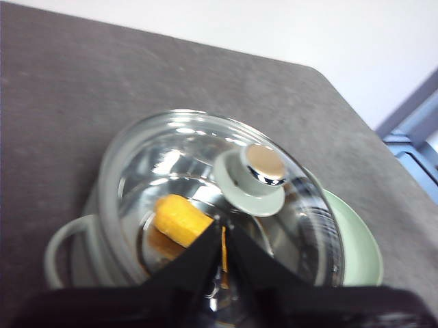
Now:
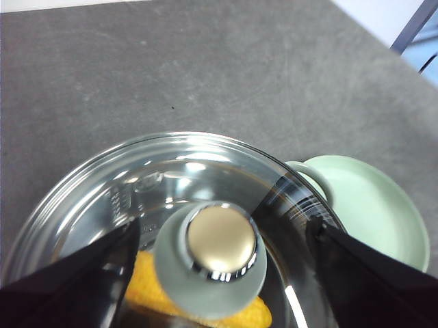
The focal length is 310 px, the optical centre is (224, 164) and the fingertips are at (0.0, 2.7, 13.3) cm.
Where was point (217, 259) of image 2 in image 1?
[261, 171]
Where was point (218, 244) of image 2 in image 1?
[262, 164]
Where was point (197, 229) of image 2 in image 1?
[251, 154]
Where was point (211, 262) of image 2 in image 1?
[258, 171]
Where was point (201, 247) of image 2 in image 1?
[253, 162]
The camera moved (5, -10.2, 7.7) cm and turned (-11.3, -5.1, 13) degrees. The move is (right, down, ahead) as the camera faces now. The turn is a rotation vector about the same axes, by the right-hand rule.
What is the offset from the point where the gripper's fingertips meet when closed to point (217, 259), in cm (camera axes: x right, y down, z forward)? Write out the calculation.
Same point in image 1: (261, 171)
Lens distortion: small
Without the rotation = (261, 171) rotated by (11.3, 5.1, -13) degrees = (284, 97)
Disparity in y = 97 - 259 = -162 px
Pixels from centre = 97 - 164 = -67 px
Depth = (focal length * move down - pixels from centre * move ahead) / disparity = (310 * (-10.2) - (-67) * 7.7) / (-162) = (-3162 - (-515.9)) / (-162) = -2646.1 / (-162) = 16.3 cm
Right of the camera = (x - centre x) * depth / focal length = (217 - 224) * 16.3 / 310 = -0.4 cm
Down from the camera = (y - centre y) * depth / focal length = (259 - 164) * 16.3 / 310 = 5.0 cm
From the fingertips = (right, down, depth) - fingertips = (-0.4, 5.0, 16.3) - (0.0, 2.7, 13.3) = (-0.4, 2.3, 3.0) cm
Would the fingertips close on that exact spot? no
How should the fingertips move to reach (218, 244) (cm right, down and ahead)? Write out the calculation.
Same point in image 1: (262, 164)
Lens distortion: small
Without the rotation = (262, 164) rotated by (11.3, 5.1, -13) degrees = (283, 90)
Disparity in y = 90 - 244 = -154 px
Pixels from centre = 90 - 164 = -74 px
Depth = (focal length * move down - pixels from centre * move ahead) / disparity = (310 * (-10.2) - (-74) * 7.7) / (-154) = (-3162 - (-569.8)) / (-154) = -2592.2 / (-154) = 16.8 cm
Right of the camera = (x - centre x) * depth / focal length = (218 - 224) * 16.8 / 310 = -0.3 cm
Down from the camera = (y - centre y) * depth / focal length = (244 - 164) * 16.8 / 310 = 4.3 cm
From the fingertips = (right, down, depth) - fingertips = (-0.3, 4.3, 16.8) - (0.0, 2.7, 13.3) = (-0.3, 1.6, 3.5) cm
Would the fingertips close on that exact spot? no
